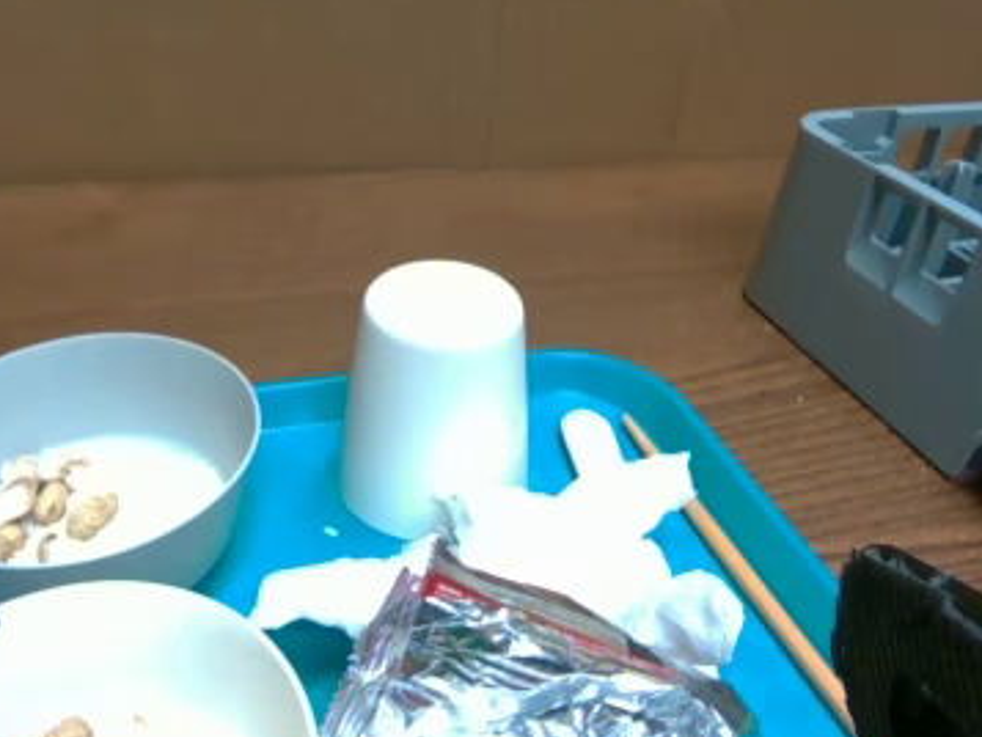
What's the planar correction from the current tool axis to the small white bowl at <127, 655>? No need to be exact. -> left by 0.08 metres, down by 0.14 metres
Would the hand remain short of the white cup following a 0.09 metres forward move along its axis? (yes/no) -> yes
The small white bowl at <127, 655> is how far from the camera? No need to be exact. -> approximately 0.25 metres
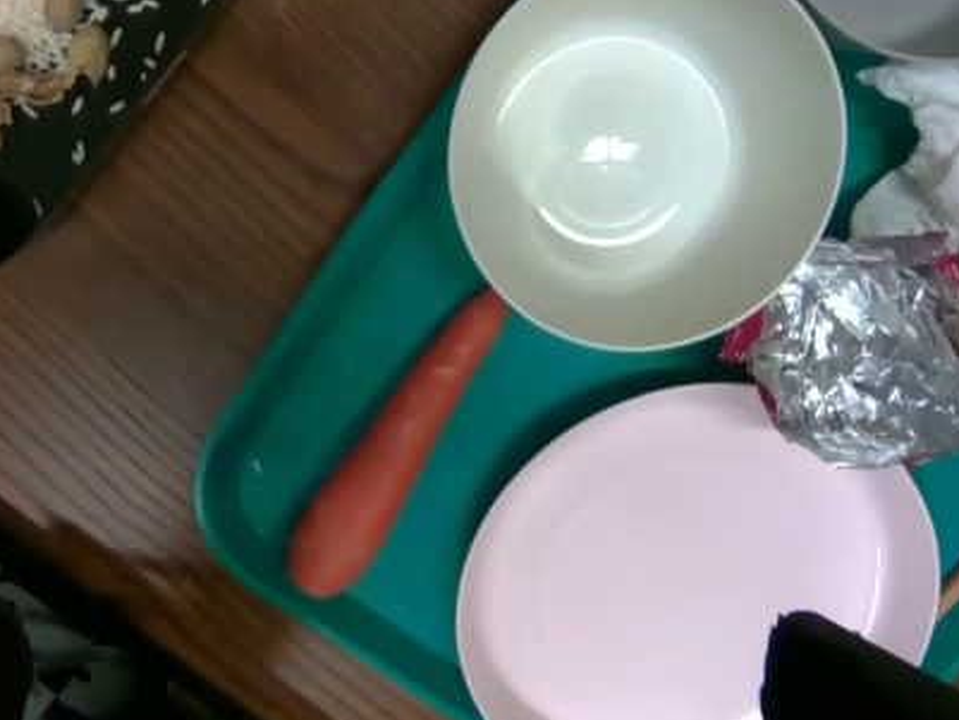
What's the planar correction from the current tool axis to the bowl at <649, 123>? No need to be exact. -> right by 0.09 metres, up by 0.03 metres
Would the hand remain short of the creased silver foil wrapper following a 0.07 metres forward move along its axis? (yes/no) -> yes
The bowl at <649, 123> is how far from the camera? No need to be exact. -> approximately 0.27 metres
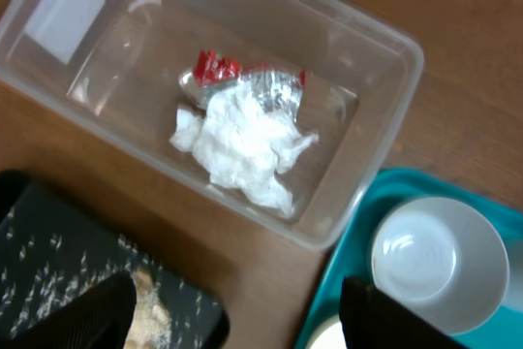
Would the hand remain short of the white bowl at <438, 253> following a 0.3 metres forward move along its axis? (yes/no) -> no
